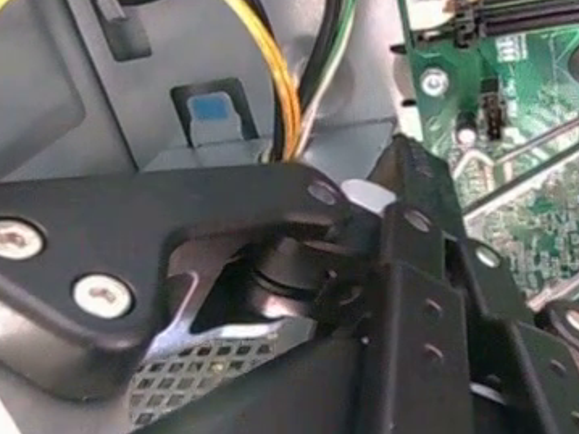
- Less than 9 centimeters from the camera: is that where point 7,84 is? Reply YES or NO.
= NO.
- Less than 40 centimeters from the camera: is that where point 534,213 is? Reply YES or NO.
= YES.
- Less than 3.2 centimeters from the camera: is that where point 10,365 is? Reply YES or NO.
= NO.
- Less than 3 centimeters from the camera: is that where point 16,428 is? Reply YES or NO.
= NO.
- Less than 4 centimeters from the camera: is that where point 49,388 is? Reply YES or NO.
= NO.
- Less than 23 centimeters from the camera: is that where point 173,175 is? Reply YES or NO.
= YES.
